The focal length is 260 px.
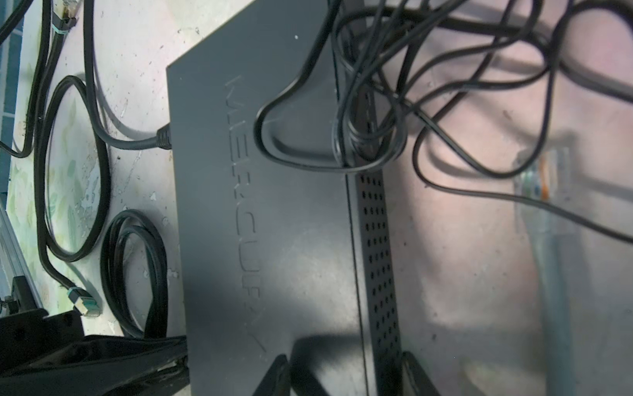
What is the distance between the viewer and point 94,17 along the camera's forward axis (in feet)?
0.878

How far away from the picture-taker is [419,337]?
91 mm

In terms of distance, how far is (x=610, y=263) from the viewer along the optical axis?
0.062m

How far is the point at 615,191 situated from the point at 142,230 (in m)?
0.244

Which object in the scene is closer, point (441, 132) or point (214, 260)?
point (441, 132)

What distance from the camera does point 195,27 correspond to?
177 millimetres

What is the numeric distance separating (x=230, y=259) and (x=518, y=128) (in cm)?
11.3

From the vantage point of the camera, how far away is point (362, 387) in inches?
2.93

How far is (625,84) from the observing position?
0.063 m

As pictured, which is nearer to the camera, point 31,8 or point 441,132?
point 441,132

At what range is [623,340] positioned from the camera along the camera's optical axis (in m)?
0.060

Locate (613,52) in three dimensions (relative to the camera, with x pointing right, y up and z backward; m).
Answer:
(0.078, 0.036, -0.065)

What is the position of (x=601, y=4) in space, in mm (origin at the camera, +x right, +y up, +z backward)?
(76, 48, -66)

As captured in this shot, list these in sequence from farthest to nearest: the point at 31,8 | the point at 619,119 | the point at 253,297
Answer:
the point at 31,8, the point at 253,297, the point at 619,119

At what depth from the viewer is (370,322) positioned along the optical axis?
7.5 centimetres

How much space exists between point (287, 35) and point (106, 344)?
183 mm

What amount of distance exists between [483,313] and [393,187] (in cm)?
5.0

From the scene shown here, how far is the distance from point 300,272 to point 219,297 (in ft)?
0.158

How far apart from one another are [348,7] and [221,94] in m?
0.060

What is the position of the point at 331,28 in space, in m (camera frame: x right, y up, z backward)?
(0.005, 0.050, -0.086)

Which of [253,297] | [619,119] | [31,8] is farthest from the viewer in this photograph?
[31,8]

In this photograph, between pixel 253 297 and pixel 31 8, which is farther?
pixel 31 8

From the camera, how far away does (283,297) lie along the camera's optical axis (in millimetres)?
93
